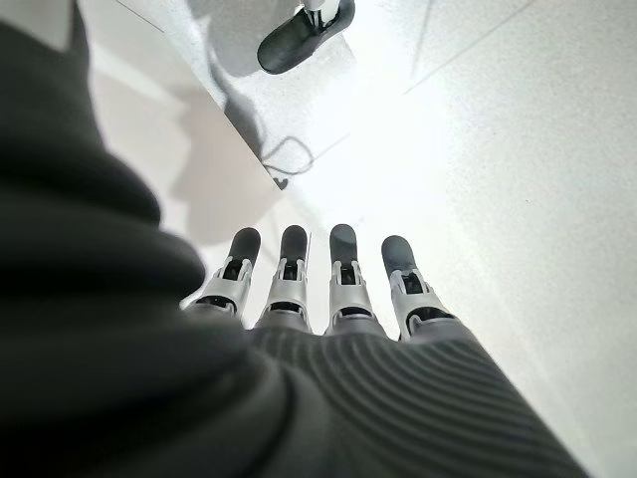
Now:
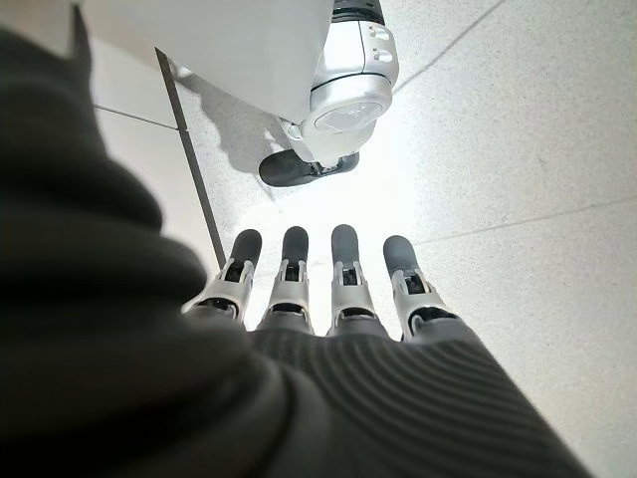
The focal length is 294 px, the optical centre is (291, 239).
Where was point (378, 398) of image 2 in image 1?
on the gripper
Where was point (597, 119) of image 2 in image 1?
out of view
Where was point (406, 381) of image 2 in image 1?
on the gripper
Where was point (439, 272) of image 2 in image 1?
[490, 71]
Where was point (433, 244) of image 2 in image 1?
[472, 43]
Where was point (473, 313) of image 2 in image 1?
[545, 101]
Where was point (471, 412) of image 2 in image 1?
on the gripper
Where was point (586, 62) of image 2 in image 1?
out of view
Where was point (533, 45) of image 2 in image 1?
out of view
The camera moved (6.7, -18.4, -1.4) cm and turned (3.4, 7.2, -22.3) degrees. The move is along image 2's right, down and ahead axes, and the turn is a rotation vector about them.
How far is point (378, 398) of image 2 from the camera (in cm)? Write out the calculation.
Match in image 1: it moves with the camera, so can't triangulate
Depth by eye ~ 5.4 cm
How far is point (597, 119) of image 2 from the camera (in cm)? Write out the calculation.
Match in image 1: out of view, so can't triangulate
Depth by eye ~ 52.5 cm
